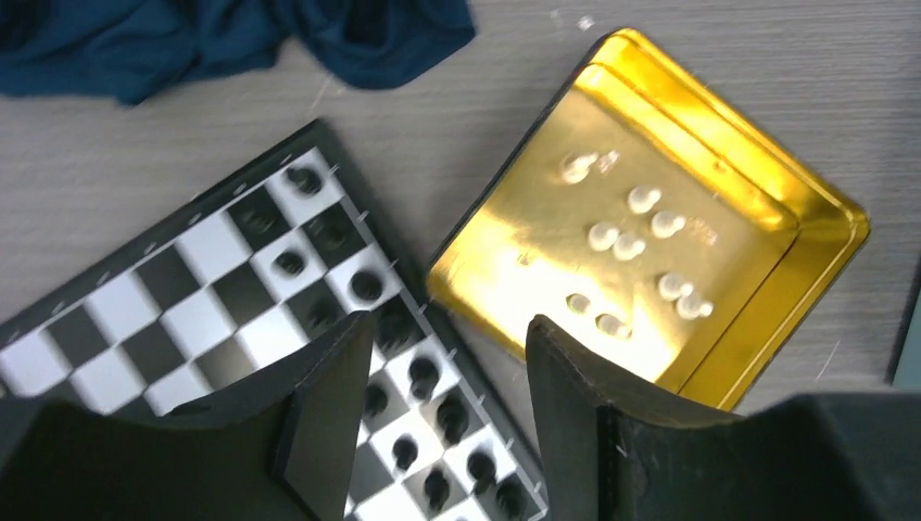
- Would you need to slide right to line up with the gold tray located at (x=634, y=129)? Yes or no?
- yes
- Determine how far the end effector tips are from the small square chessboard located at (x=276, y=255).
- 159 mm
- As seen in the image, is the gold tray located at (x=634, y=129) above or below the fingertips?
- above
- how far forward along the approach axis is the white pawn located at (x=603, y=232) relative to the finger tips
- 114 mm
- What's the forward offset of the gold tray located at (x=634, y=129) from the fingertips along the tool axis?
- 162 mm
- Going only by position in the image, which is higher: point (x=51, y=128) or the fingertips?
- point (x=51, y=128)
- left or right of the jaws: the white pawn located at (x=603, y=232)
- right
